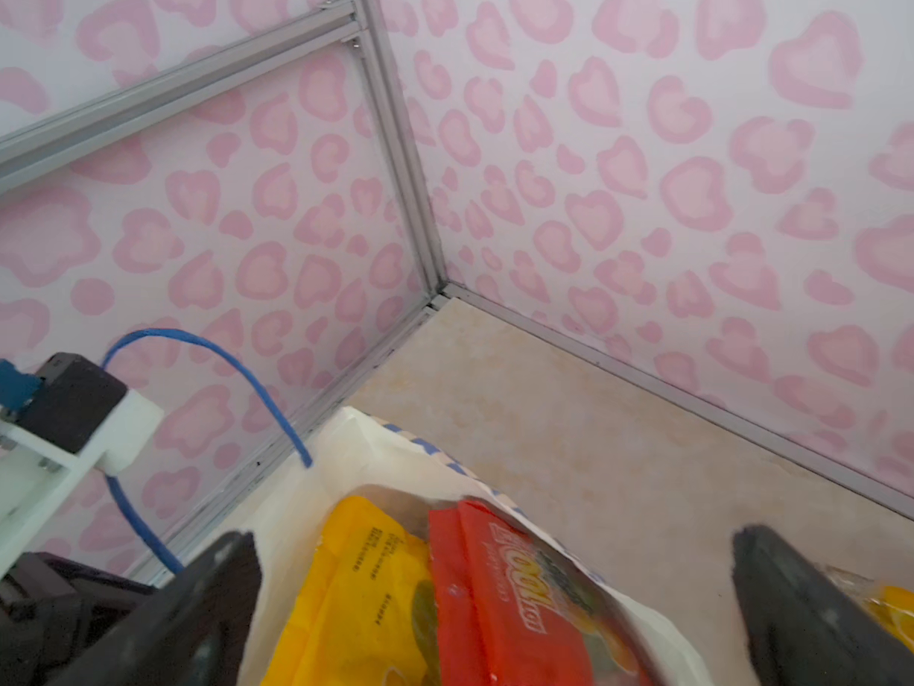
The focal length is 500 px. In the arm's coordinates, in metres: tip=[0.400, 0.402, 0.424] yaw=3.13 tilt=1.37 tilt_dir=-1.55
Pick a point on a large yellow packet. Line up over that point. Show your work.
Large yellow packet: pixel (357, 653)
Where the gripper would land: below the picture
Error right in the picture ≈ -0.103 m
Error up in the picture ≈ 0.046 m
Picture right, in the arm's axes = (cos(yaw), sin(yaw)) = (cos(3.13), sin(3.13)) = (-1.000, 0.012)
Picture up, in the arm's axes = (-sin(yaw), cos(yaw)) = (-0.012, -1.000)
Move = error right × picture right + error up × picture up = -0.103 × (-1.000, 0.012) + 0.046 × (-0.012, -1.000) = (0.102, -0.047) m
Target = tip + move = (0.400, 0.402) + (0.102, -0.047) = (0.502, 0.355) m
Length of the move = √(0.102² + (-0.047)²) = 0.112 m
Already lined up (within 0.02 m)? 0.112 ≥ 0.02, so no
